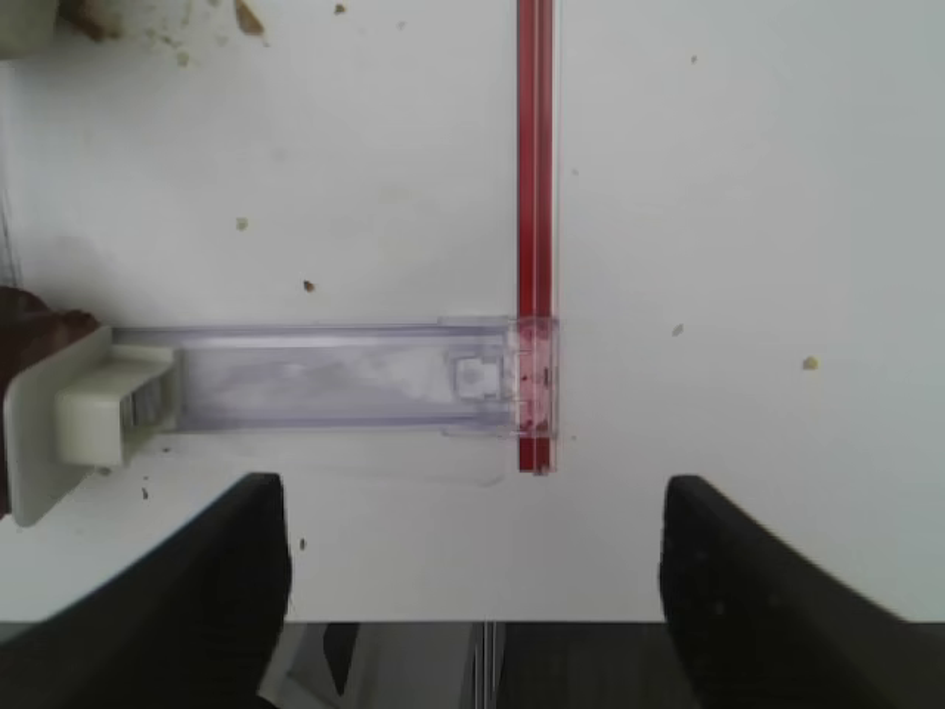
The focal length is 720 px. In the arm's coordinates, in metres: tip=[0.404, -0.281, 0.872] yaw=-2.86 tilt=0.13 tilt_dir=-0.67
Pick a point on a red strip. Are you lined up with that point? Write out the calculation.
Red strip: at (536, 272)
Going straight down, the gripper lands at: (501, 344)
Gap right in the image ≈ 0.011 m
Gap up in the image ≈ 0.022 m
Image right, in the arm's axes = (cos(yaw), sin(yaw)) = (cos(-2.86), sin(-2.86)) = (-0.961, -0.278)
Image up, in the arm's axes = (-sin(yaw), cos(yaw)) = (0.278, -0.961)
Move = gap right × image right + gap up × image up = 0.011 × (-0.961, -0.278) + 0.022 × (0.278, -0.961) = (-0.004, -0.024) m
Goal = tip + move = (0.404, -0.281) + (-0.004, -0.024) = (0.400, -0.305) m
Length of the move = √((-0.004)² + (-0.024)²) = 0.024 m
Lined up (within 0.02 m)? 0.024 ≥ 0.02, so no
